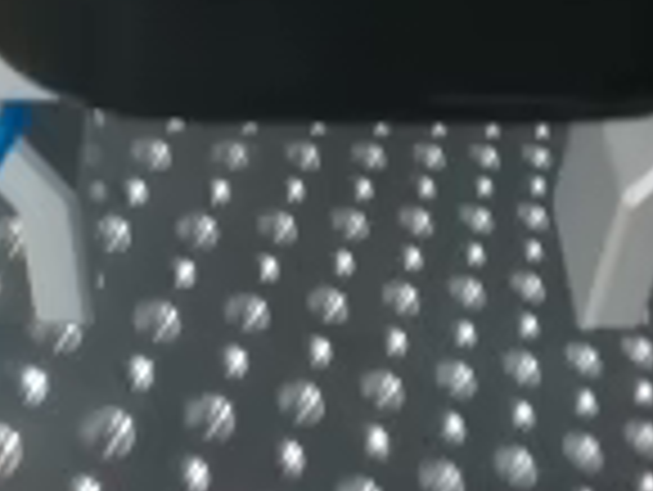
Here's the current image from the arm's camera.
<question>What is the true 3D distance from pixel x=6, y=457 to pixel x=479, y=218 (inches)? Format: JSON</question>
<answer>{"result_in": 5.7}</answer>
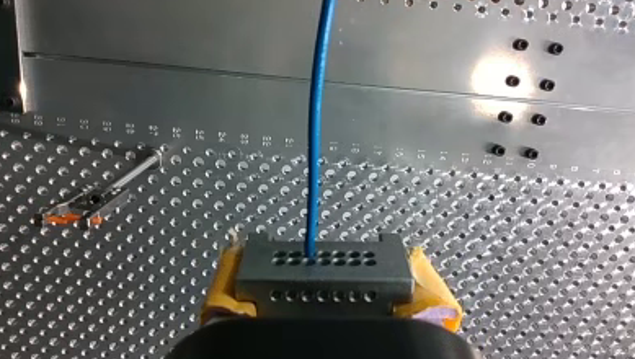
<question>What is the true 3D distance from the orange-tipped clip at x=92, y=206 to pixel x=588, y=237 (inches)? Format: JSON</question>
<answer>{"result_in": 17.0}</answer>
